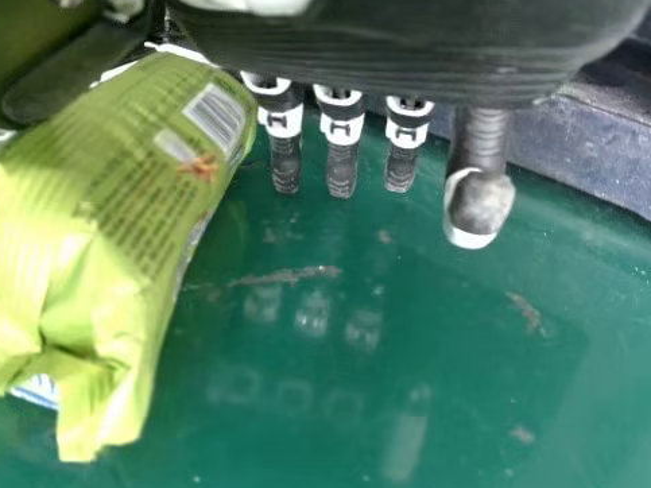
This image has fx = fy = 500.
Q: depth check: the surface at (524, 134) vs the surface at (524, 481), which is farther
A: surface at (524, 134)
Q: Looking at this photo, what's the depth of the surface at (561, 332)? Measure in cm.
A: 14.0
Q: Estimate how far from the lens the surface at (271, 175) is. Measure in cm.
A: 19.9
